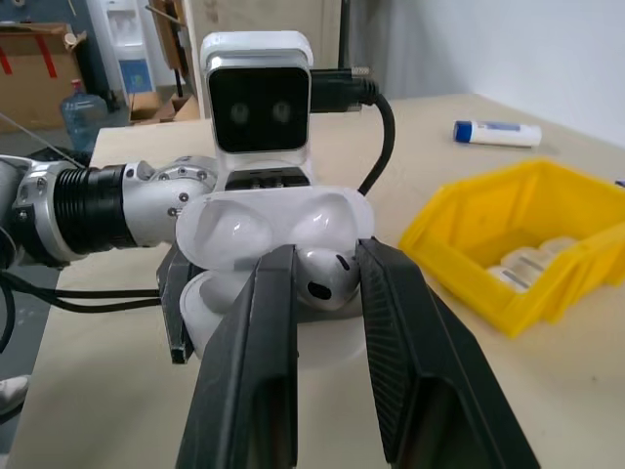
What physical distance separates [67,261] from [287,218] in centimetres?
20.7

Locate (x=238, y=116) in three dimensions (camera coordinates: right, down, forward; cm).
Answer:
(-2.9, -4.9, 16.2)

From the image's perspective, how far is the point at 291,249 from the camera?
0.10 metres

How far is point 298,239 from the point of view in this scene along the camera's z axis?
10.6 centimetres

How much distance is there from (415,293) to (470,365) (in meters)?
0.01

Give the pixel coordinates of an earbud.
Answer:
(322, 275)

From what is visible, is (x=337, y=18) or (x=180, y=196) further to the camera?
(x=337, y=18)

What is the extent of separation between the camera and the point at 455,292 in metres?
0.30

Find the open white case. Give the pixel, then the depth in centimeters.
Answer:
(269, 245), 10.5 centimeters

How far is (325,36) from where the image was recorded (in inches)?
42.16

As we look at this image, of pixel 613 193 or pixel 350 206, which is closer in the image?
pixel 350 206

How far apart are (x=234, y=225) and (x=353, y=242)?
0.107 ft

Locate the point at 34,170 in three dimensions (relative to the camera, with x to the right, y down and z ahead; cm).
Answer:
(-17.1, -4.0, 24.0)

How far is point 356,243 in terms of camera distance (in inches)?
4.02

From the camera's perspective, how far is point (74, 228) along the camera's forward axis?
234 mm

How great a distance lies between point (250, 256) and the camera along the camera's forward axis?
104 mm

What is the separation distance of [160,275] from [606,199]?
0.39 meters

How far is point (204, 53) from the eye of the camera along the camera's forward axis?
155 millimetres

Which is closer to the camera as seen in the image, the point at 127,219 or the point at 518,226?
the point at 127,219
